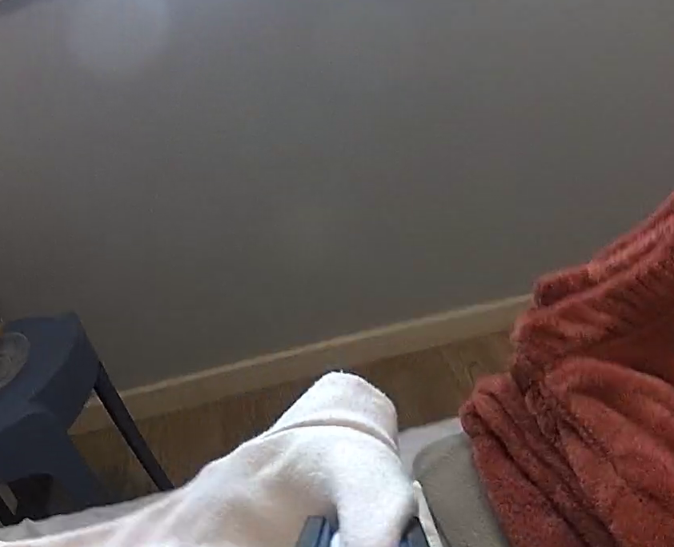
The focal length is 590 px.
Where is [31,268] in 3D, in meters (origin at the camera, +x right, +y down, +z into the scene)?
(-0.598, -0.032, 1.078)

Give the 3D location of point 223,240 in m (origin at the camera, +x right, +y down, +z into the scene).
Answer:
(-0.214, -0.067, 1.135)

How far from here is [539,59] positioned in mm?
1076

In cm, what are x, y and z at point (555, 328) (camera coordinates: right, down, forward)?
(10.6, 2.4, 27.8)

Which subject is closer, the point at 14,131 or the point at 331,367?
the point at 14,131

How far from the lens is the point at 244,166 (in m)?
1.077

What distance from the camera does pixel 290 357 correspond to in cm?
128.0

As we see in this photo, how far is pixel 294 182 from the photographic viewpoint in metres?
1.109

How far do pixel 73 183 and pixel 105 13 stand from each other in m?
0.314

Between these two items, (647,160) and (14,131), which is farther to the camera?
(647,160)

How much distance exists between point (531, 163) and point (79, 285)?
933mm

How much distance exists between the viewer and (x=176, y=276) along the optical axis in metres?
1.150

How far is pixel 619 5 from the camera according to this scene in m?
1.043

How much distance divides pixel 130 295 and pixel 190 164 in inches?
11.59

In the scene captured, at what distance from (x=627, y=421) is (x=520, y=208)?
104.4 centimetres

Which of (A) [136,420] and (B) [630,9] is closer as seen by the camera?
(B) [630,9]

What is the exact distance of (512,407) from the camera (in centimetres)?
31.0

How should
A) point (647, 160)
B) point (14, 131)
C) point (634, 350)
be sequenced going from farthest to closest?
point (647, 160)
point (14, 131)
point (634, 350)

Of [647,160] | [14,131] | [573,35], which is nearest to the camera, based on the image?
[14,131]

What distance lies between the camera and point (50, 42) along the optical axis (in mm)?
898

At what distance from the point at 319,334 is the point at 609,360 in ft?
3.390

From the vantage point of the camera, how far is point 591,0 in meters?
1.034

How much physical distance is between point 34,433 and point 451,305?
0.939 m
